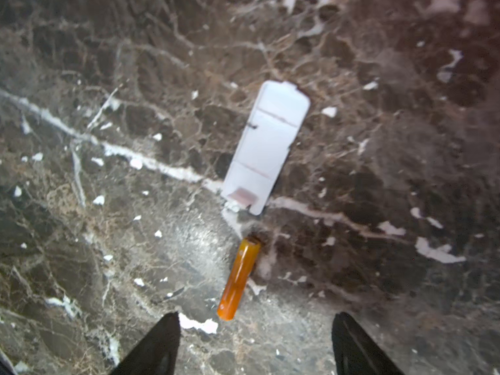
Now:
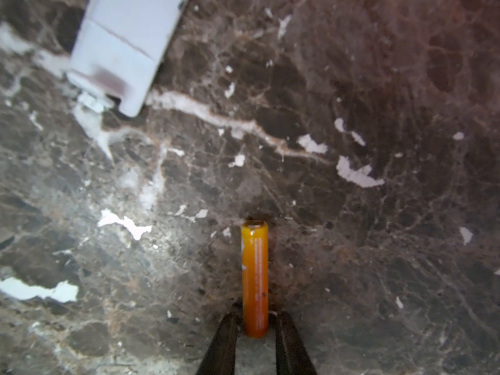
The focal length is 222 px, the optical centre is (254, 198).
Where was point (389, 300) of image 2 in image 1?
[484, 371]
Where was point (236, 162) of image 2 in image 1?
[327, 242]
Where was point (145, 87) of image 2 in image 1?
[266, 196]
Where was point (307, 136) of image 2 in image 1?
[387, 222]
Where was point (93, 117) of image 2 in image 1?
[232, 215]
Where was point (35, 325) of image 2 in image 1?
[191, 346]
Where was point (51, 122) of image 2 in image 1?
[209, 219]
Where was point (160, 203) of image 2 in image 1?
[273, 270]
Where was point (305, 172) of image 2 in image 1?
[386, 250]
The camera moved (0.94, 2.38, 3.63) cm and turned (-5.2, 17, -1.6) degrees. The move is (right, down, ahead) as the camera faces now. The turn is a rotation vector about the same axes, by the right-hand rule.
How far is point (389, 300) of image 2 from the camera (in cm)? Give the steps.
Match in image 1: (484, 371)
Lens distortion: small, but non-square pixels can throw off triangulation
Depth ≈ 10.1 cm
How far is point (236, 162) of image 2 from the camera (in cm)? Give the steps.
Match in image 1: (327, 242)
Lens distortion: small
Without the rotation = (327, 242) rotated by (5.2, -17, 1.6) degrees = (257, 221)
Parallax in y = 221 - 162 = 59 px
Pixels from centre = 221 - 198 = 23 px
Depth = (focal length · move down - pixels from centre · move ahead) / parallax = (222 · 2.38 - 23 · 3.63) / 59 = (528.36 - 83.49) / 59 = 444.87 / 59 = 7.5 cm
